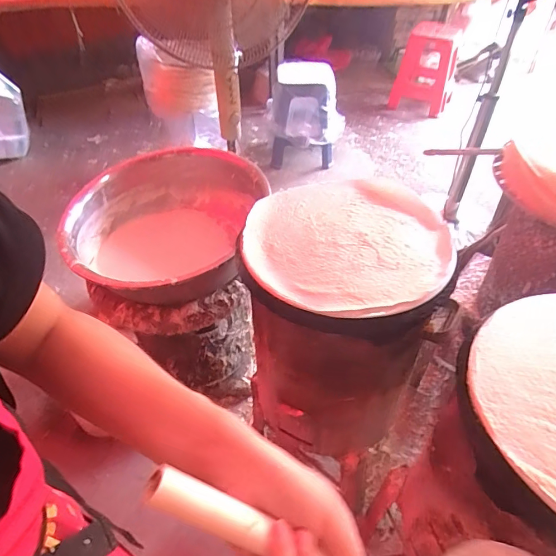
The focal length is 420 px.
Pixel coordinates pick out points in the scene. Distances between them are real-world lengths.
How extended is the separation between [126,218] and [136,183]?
10.6cm

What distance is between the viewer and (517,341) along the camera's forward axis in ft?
1.955

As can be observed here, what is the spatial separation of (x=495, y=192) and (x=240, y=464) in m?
2.103

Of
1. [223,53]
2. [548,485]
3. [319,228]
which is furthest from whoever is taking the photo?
[223,53]

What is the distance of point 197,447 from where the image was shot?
0.941 feet

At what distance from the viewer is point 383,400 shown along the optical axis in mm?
841

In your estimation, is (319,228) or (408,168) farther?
(408,168)

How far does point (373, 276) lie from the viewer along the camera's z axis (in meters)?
0.695

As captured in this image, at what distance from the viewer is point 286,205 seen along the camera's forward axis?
2.773 feet

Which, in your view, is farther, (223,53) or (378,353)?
(223,53)

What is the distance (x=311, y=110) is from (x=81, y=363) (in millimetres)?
2079

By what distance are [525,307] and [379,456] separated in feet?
2.676

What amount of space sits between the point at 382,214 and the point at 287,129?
157.8 centimetres

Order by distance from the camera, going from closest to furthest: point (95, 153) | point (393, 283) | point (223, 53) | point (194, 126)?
point (393, 283)
point (223, 53)
point (194, 126)
point (95, 153)

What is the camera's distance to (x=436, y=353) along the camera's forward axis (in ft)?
4.128

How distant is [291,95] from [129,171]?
3.851 ft

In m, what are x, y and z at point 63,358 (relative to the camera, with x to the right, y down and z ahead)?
(-0.167, 0.063, 0.330)

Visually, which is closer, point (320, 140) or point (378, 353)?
point (378, 353)

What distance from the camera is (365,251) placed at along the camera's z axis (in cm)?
73.1

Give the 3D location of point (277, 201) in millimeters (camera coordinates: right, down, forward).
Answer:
(-2, -154, 851)

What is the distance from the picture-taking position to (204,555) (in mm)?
1070

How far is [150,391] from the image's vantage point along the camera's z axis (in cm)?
31.5

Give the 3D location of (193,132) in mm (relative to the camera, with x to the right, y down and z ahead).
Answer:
(-412, -709, 2066)
